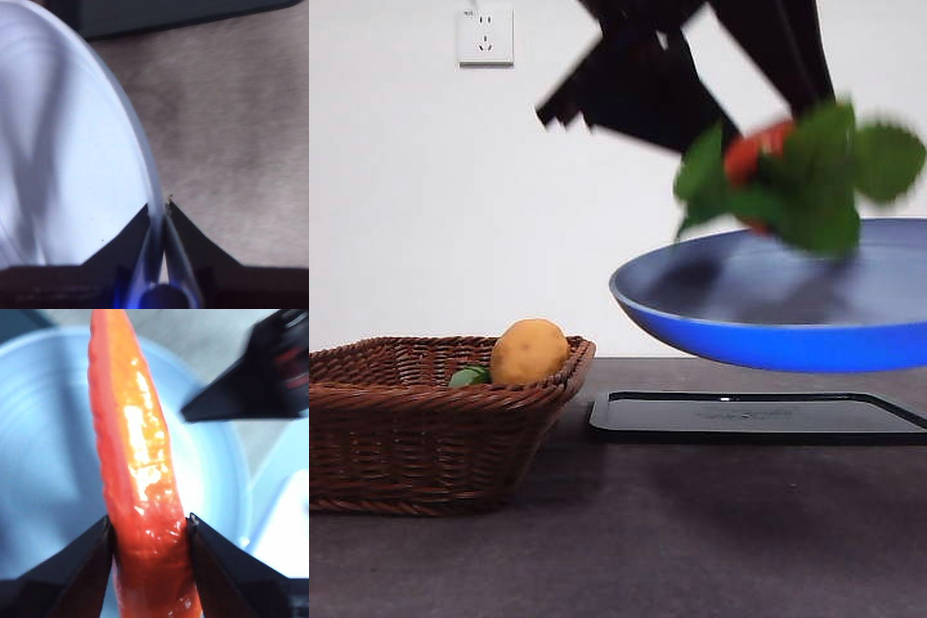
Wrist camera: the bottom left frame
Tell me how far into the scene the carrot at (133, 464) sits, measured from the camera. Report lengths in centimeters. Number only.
12.6
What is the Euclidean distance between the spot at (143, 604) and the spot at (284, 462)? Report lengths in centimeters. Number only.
33.4
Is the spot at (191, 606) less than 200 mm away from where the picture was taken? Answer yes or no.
Yes
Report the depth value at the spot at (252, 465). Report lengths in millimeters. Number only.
374
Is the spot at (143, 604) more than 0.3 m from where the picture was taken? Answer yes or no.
No
